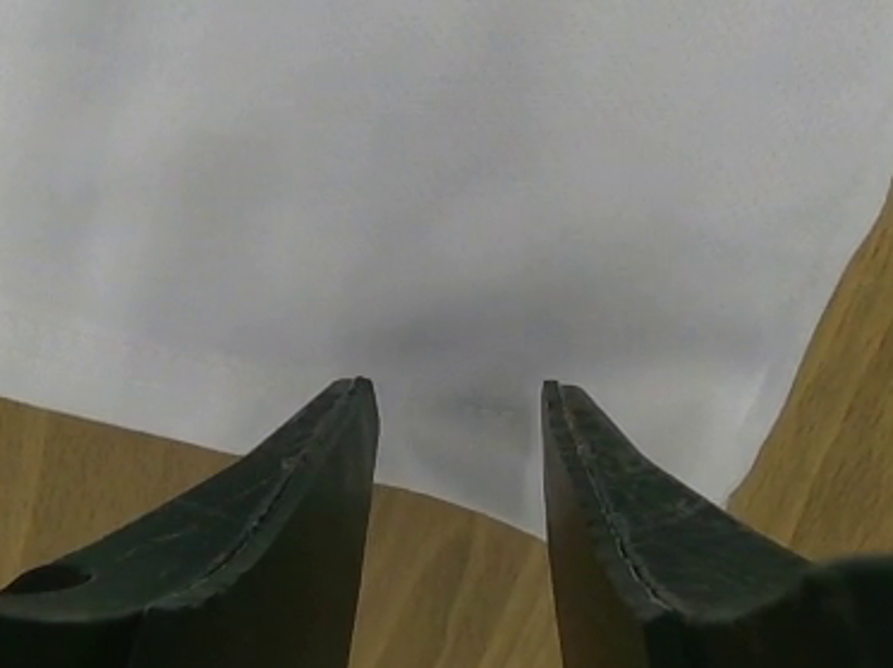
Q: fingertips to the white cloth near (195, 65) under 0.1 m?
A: yes
